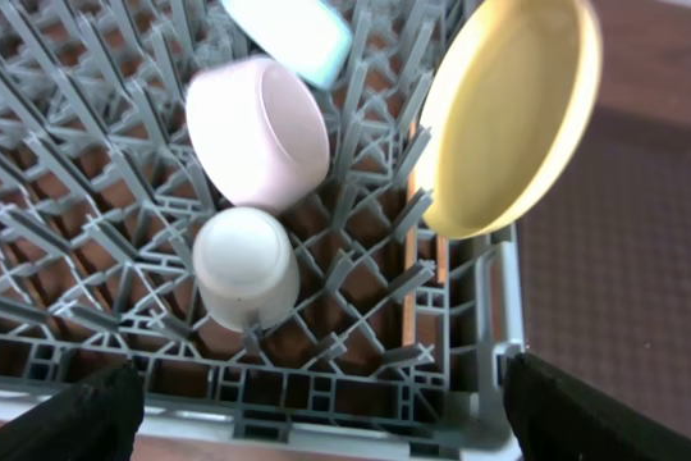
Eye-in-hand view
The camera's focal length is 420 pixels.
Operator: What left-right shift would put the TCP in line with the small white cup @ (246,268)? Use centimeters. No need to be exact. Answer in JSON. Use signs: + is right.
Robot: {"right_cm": -4}
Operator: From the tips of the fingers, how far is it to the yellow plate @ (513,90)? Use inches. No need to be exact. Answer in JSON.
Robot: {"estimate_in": 11}
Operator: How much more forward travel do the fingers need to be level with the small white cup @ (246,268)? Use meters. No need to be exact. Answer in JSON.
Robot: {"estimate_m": 0.14}
